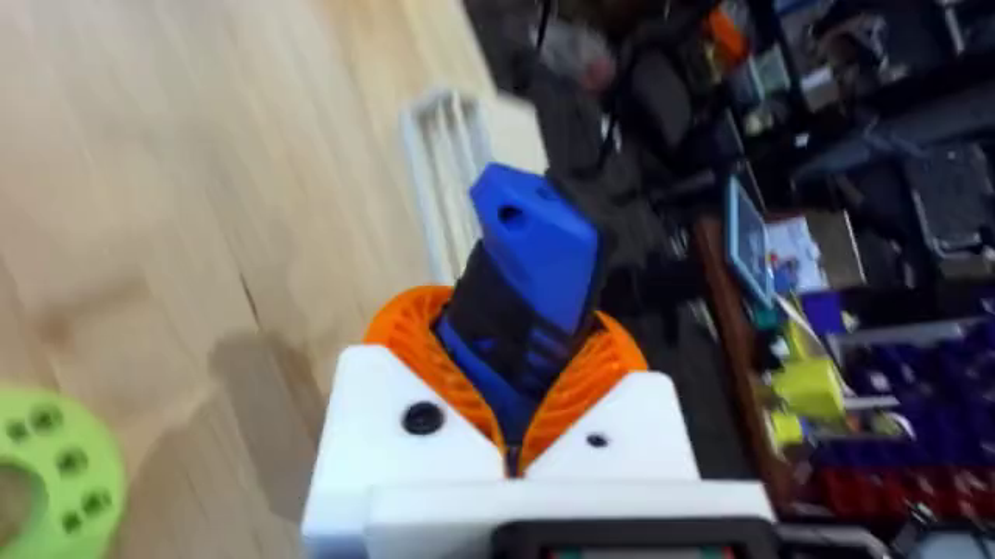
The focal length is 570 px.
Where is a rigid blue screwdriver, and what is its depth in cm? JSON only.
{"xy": [521, 303], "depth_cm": 16.2}
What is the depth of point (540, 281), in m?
0.159
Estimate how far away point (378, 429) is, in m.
0.123
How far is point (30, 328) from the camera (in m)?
0.227
